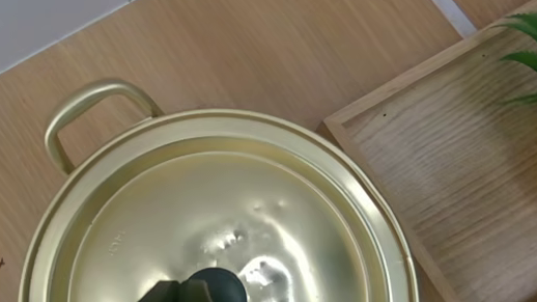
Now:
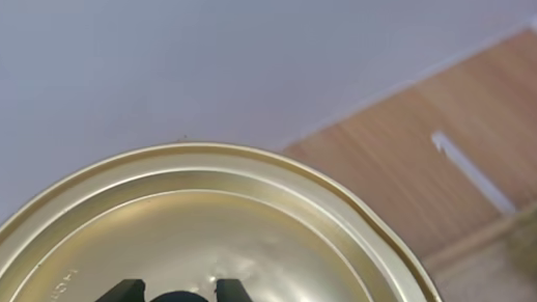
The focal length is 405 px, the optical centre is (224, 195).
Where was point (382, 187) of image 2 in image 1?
[329, 9]
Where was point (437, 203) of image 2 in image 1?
[392, 27]
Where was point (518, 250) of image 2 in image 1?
[476, 76]
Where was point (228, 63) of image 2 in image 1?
out of view
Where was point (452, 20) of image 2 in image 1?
out of view
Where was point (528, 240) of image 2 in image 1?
[487, 64]
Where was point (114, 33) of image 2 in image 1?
out of view
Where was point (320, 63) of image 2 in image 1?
out of view
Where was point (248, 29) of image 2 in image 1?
out of view
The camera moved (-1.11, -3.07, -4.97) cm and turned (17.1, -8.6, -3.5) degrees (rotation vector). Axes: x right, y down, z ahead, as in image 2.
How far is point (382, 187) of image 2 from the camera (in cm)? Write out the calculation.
Same point in image 1: (329, 9)
Lens distortion: small
Without the rotation = (329, 9) rotated by (-17.1, 8.6, 3.5) degrees = (393, 144)
Shift in y = 144 − 187 = -43 px
Pixels from centre = 144 − 195 = -51 px
Depth = (focal length × move down − pixels from centre × move ahead) / shift = (405 × (-3.07) − (-51) × (-4.97)) / (-43) = (-1243.35 − 253.47) / (-43) = -1496.82 / (-43) = 34.8 cm
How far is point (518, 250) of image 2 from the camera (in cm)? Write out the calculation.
Same point in image 1: (476, 76)
Lens distortion: small
Without the rotation = (476, 76) rotated by (-17.1, 8.6, 3.5) degrees = (561, 213)
Shift in x = 561 − 518 = 43 px
Pixels from centre = 561 − 224 = 337 px
Depth = (focal length × move right − pixels from centre × move ahead) / shift = (405 × (-1.11) − 337 × (-4.97)) / 43 = (-449.55 − (-1674.89)) / 43 = 1225.34 / 43 = 28.5 cm
